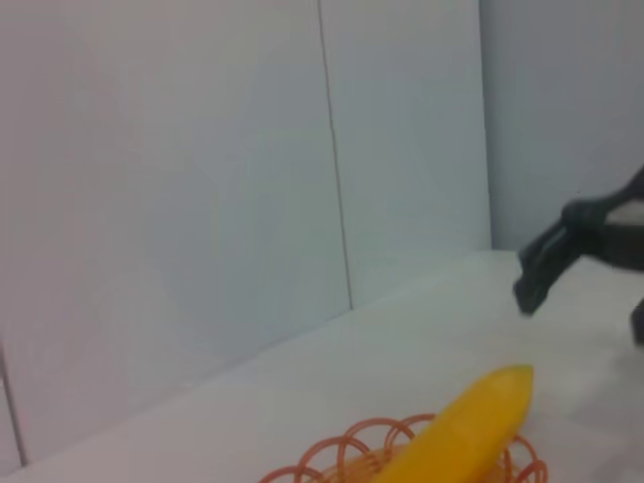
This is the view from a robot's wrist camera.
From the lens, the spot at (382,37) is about 72.7 centimetres away.
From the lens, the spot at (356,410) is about 47.9 centimetres away.
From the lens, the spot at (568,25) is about 82.9 centimetres away.
